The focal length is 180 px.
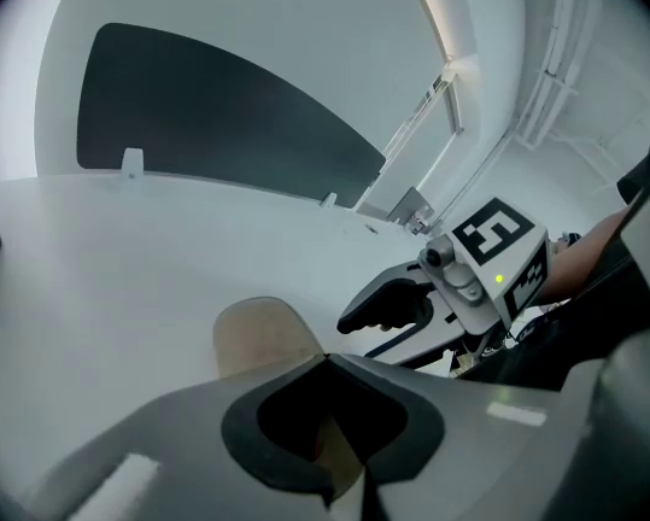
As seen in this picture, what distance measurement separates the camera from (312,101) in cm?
33.1

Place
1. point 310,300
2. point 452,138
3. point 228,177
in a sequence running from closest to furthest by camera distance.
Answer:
point 310,300 < point 228,177 < point 452,138

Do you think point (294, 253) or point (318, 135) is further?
point (318, 135)

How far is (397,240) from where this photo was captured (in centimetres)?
85.5

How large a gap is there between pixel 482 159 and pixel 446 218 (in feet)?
3.124

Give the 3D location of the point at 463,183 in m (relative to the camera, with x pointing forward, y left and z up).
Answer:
(1.957, -1.810, 1.026)

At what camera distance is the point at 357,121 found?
633mm

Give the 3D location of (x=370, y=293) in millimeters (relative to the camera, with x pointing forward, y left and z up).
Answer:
(189, -49, -35)

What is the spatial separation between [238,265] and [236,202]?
18.4cm

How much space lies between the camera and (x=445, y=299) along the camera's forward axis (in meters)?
0.135

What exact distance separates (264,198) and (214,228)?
19.7cm

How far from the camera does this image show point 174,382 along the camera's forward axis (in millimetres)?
105

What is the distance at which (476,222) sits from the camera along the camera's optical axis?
0.127 meters

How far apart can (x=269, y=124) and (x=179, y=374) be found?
1.429 feet

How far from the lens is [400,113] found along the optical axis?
71.4 centimetres

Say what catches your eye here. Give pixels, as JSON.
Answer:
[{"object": "case", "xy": [262, 335]}]

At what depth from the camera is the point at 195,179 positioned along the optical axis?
32.2 centimetres

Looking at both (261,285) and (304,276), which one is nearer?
(261,285)
